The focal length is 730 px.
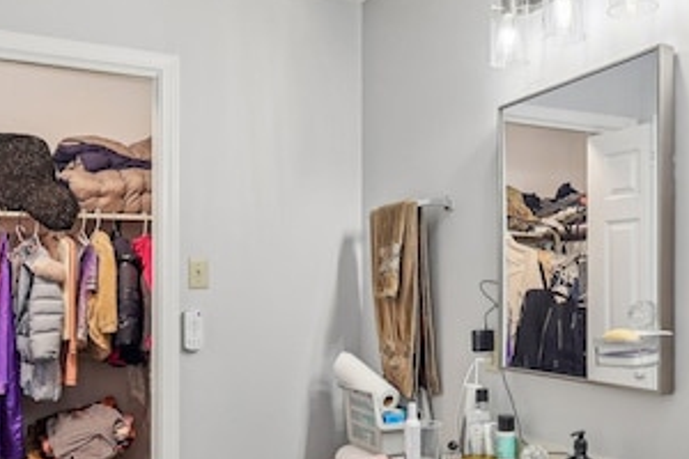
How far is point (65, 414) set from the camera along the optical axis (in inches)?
144

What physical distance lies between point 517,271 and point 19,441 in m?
2.62

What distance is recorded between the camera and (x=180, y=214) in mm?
2607

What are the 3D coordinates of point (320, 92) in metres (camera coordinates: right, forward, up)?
(-0.08, 2.88, 0.51)

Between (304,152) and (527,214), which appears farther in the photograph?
(304,152)

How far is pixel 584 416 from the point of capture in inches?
65.8

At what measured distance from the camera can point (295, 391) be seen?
108 inches

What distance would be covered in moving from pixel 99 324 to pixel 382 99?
175 centimetres

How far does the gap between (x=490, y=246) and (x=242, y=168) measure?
3.46 feet

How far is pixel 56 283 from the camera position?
139 inches

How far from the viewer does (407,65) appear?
258 cm

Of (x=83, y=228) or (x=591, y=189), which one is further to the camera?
(x=83, y=228)

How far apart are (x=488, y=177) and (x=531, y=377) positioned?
0.59 meters

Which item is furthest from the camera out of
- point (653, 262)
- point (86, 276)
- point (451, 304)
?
point (86, 276)

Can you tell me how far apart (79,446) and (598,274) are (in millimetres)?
2840

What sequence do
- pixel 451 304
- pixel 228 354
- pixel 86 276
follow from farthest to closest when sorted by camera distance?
pixel 86 276
pixel 228 354
pixel 451 304

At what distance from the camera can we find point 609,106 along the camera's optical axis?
1.63 metres

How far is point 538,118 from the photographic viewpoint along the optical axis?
1875mm

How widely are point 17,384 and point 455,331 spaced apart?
2.26 metres

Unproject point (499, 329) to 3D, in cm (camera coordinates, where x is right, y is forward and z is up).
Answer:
(43, 198, -28)

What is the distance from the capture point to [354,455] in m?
2.25

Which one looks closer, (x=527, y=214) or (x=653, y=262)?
(x=653, y=262)

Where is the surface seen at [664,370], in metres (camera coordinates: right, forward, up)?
(0.66, 1.43, -0.29)
